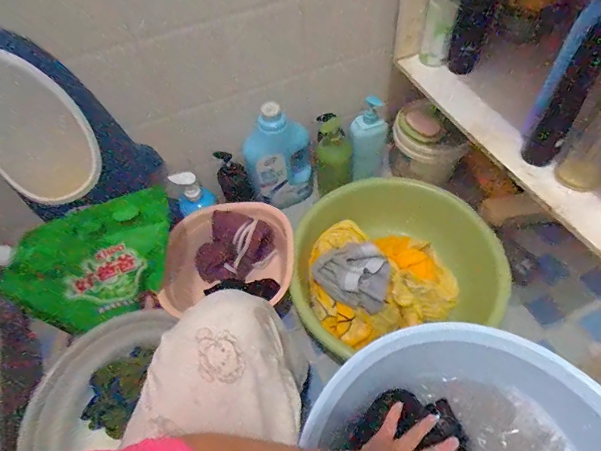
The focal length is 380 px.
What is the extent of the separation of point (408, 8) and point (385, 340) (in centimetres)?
59.9

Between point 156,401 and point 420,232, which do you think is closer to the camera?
point 156,401

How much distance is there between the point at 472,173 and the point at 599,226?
383 millimetres

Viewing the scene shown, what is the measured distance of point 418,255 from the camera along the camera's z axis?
770 mm

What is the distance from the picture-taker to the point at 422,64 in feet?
2.480

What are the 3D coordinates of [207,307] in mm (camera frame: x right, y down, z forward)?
(-97, 85, 397)

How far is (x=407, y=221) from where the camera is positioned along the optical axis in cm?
80.5

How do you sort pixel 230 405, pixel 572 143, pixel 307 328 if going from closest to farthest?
pixel 230 405
pixel 572 143
pixel 307 328

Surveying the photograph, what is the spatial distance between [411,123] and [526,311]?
1.567 feet

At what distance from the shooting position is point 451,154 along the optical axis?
0.873 m

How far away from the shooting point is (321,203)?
83.0 centimetres

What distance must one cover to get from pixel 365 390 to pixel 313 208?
1.402 ft

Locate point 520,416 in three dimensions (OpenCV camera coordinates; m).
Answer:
(0.289, 0.251, 0.490)

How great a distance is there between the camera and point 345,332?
71.8 centimetres

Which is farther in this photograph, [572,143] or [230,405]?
[572,143]

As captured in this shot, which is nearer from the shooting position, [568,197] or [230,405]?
[230,405]

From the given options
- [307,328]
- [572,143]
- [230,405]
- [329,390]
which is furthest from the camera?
[307,328]

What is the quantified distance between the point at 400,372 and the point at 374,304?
0.186m

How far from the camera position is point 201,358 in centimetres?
36.8

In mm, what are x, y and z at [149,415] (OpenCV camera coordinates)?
(-146, 184, 371)

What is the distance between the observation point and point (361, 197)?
32.32 inches

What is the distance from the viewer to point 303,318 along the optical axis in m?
0.783

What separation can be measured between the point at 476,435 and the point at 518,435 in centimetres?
5.2
